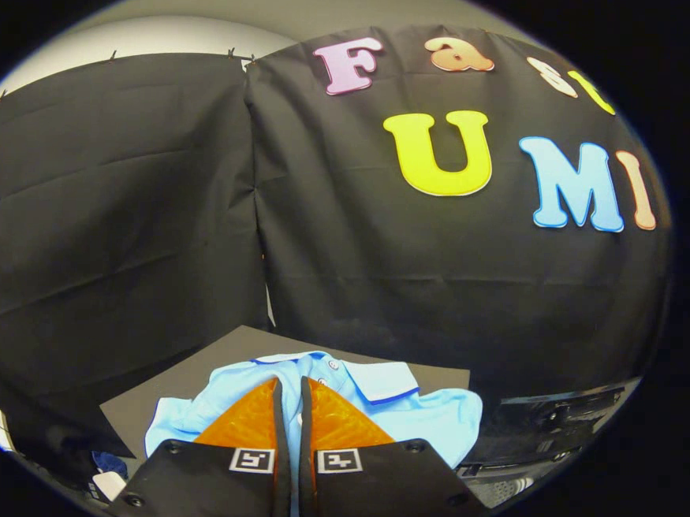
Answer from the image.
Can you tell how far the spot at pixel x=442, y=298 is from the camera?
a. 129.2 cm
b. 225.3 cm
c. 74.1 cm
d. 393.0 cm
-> c
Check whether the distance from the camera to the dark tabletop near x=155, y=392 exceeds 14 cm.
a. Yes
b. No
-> a
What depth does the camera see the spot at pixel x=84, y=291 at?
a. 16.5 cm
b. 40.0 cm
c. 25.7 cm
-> b
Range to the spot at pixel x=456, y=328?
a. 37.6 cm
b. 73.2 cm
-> b
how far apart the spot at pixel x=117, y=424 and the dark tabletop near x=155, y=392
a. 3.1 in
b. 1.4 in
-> a
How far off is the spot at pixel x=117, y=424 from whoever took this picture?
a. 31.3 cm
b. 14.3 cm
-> b
